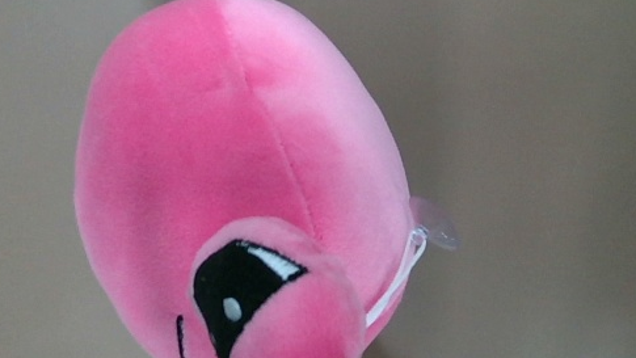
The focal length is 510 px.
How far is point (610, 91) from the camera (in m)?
0.510
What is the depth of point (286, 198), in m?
0.152
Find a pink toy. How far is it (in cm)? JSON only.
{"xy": [255, 244], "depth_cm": 13.9}
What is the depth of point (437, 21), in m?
0.441
